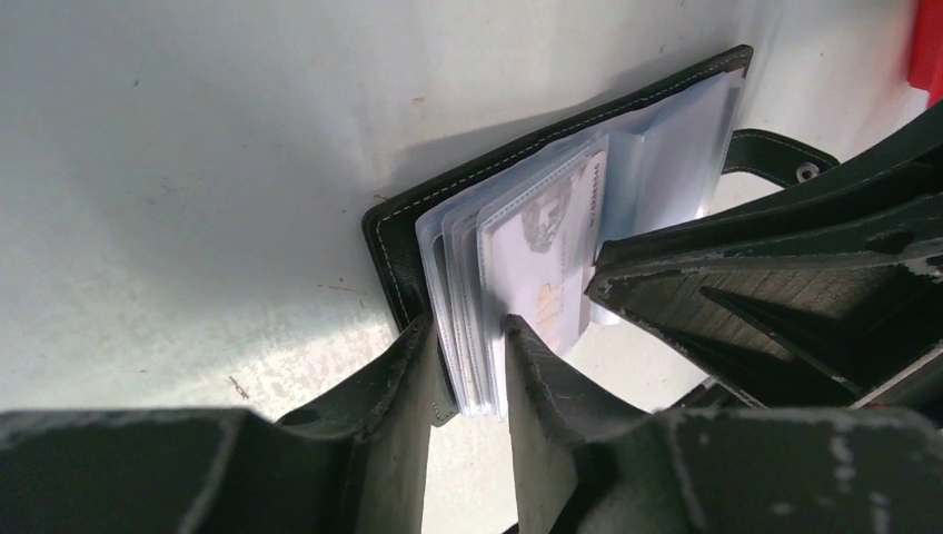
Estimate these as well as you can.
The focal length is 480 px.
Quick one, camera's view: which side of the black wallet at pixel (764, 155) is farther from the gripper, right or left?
right
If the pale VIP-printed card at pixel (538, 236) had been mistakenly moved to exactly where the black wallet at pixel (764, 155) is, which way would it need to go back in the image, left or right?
left
